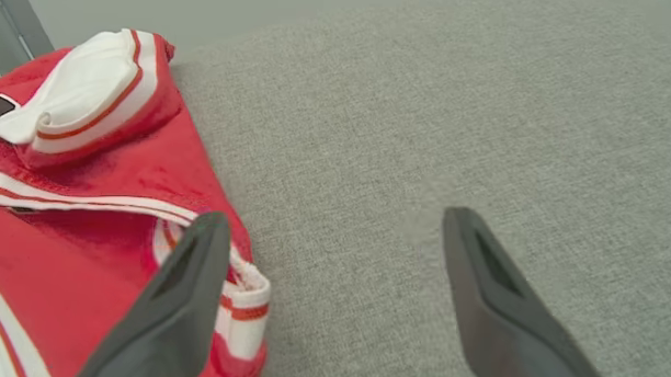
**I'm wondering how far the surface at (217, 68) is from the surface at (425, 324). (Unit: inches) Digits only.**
9

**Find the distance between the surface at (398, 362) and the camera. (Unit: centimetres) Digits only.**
17

